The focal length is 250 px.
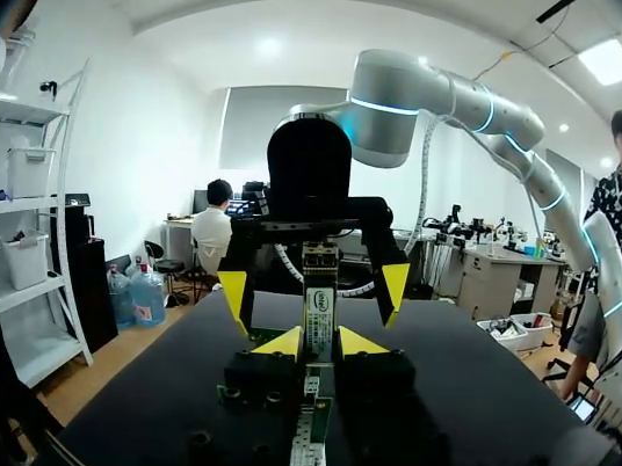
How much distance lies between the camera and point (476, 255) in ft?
5.412

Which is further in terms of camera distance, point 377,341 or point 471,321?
point 471,321

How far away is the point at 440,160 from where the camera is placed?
109.05 inches

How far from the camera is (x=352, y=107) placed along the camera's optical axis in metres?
0.308

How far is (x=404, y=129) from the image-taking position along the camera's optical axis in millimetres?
296

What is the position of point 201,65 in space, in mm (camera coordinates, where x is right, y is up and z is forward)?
(-1311, 1982, 2171)

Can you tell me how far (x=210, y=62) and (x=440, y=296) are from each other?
3677mm

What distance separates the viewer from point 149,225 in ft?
7.276

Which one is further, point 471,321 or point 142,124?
point 142,124

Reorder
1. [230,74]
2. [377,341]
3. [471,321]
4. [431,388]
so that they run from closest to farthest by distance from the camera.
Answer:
[431,388]
[377,341]
[471,321]
[230,74]

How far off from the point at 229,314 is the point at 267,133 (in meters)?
2.891

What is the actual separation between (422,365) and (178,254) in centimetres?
288.2

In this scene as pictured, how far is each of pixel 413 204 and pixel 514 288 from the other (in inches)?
66.25

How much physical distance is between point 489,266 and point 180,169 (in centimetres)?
338.0

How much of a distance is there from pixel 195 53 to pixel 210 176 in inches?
65.82

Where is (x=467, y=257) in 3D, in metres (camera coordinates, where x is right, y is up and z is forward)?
(1.337, -0.210, 1.783)

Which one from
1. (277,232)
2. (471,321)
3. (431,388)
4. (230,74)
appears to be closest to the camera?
(277,232)

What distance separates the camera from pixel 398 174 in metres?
2.874

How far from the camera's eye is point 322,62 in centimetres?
221.3

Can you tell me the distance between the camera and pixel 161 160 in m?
2.294

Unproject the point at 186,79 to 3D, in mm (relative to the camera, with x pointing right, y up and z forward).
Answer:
(-1585, 1938, 2333)

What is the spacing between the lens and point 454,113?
0.298 metres
